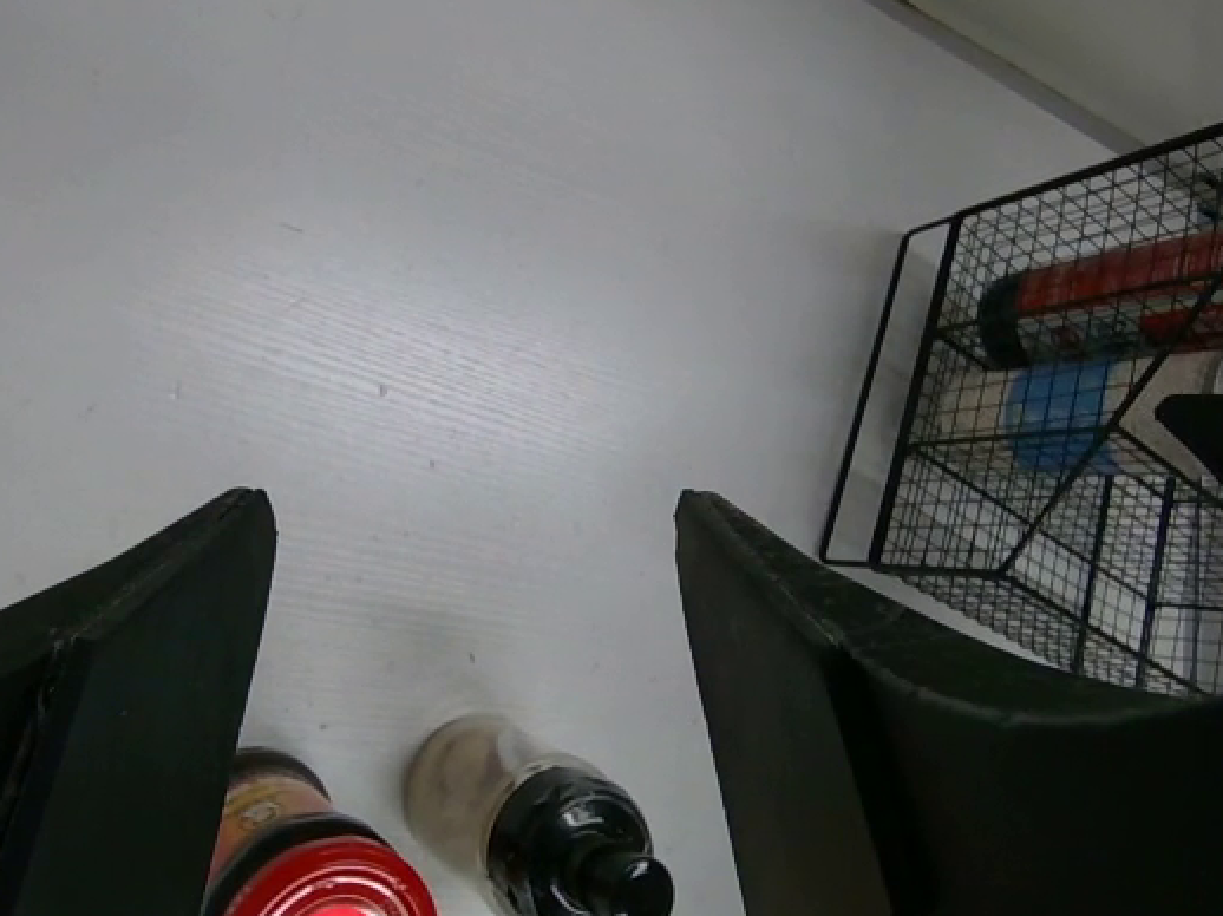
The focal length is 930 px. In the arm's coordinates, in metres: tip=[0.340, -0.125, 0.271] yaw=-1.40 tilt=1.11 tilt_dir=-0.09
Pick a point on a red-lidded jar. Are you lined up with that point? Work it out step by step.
Red-lidded jar: pixel (305, 884)
Spot straight below the gripper: (212, 538)
Gap right in the picture: about 0.007 m
Gap up in the picture: about -0.096 m
Picture right, in the arm's axes = (cos(yaw), sin(yaw)) = (cos(-1.40), sin(-1.40)) = (0.170, -0.985)
Picture up, in the arm's axes = (-sin(yaw), cos(yaw)) = (0.985, 0.170)
Move = gap right * picture right + gap up * picture up = 0.007 * (0.170, -0.985) + (-0.096) * (0.985, 0.170) = (-0.093, -0.023) m
Goal = tip + move = (0.340, -0.125) + (-0.093, -0.023) = (0.247, -0.148) m
Length of the move = sqrt((-0.093)^2 + (-0.023)^2) = 0.096 m
Lined up (within 0.02 m)? 0.096 >= 0.02, so no
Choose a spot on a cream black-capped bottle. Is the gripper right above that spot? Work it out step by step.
Cream black-capped bottle: pixel (520, 818)
Spot straight below the gripper: (212, 538)
Gap right in the picture: about 0.093 m
Gap up in the picture: about -0.098 m
Picture right, in the arm's axes = (cos(yaw), sin(yaw)) = (cos(-1.40), sin(-1.40)) = (0.170, -0.985)
Picture up, in the arm's axes = (-sin(yaw), cos(yaw)) = (0.985, 0.170)
Move = gap right * picture right + gap up * picture up = 0.093 * (0.170, -0.985) + (-0.098) * (0.985, 0.170) = (-0.081, -0.108) m
Goal = tip + move = (0.340, -0.125) + (-0.081, -0.108) = (0.259, -0.233) m
Length of the move = sqrt((-0.081)^2 + (-0.108)^2) = 0.135 m
Lined up (within 0.02 m)? 0.135 >= 0.02, so no
